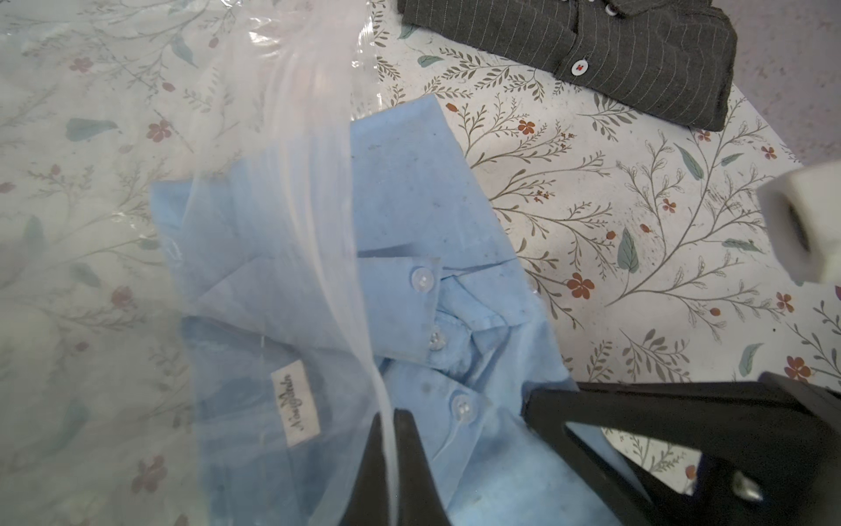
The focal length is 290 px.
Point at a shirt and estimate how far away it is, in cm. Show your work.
Position in the image: (652, 51)
Endpoints: (424, 27), (732, 68)
Size in the image = sqrt((732 - 424)^2 + (68 - 27)^2) = 311 px
True size ≈ 27.9 cm
Distance from the camera = focal length * true size / size in the image = 290 * 27.9 / 311 = 26.0 cm
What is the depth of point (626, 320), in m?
0.20
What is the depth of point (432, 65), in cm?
24.7
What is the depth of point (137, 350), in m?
0.16
